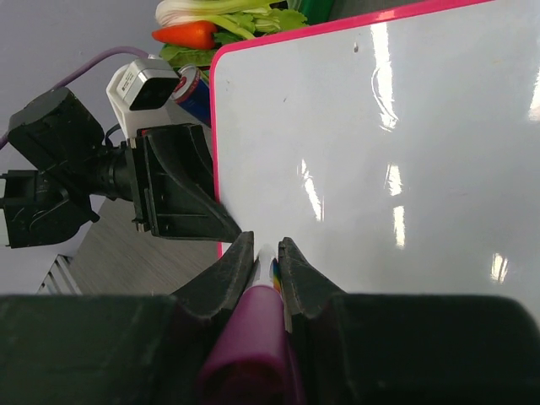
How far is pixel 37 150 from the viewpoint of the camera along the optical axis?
28.6cm

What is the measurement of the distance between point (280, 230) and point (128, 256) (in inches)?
16.74

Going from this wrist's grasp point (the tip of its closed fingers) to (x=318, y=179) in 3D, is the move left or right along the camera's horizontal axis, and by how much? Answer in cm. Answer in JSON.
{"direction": "right", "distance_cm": 3.3}

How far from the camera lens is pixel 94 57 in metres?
0.683

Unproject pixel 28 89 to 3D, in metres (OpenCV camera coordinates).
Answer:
(-0.467, -0.217, 0.628)

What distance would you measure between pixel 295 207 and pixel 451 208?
0.102m

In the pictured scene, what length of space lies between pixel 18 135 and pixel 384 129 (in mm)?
297

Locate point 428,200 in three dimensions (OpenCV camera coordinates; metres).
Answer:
(0.080, -0.001, 0.168)

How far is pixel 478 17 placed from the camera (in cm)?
13.8

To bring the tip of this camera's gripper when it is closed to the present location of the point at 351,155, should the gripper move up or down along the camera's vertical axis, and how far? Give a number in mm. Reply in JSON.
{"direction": "up", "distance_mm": 45}

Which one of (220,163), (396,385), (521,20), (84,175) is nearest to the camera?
(396,385)

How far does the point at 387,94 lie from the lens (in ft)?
0.562

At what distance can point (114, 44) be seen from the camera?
0.700 m

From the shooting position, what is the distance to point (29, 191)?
0.301 m

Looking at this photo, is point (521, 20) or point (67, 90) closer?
point (521, 20)

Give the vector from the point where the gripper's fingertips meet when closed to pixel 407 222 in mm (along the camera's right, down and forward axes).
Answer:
(77, -7, 29)

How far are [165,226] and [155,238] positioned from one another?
0.281m

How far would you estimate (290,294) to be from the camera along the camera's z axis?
0.082 meters

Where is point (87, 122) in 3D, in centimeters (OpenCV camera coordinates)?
(-17.4, -7.5, 31.0)

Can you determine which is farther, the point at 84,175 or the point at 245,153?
the point at 84,175

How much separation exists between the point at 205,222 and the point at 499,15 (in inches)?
9.35

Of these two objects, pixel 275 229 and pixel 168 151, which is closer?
pixel 275 229

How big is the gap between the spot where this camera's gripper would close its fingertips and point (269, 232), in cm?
11.2

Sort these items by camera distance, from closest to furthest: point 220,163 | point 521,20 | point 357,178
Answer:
point 521,20 < point 357,178 < point 220,163

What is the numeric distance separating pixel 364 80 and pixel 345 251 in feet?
0.341

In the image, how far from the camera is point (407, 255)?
18.3 centimetres

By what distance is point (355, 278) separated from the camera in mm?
215
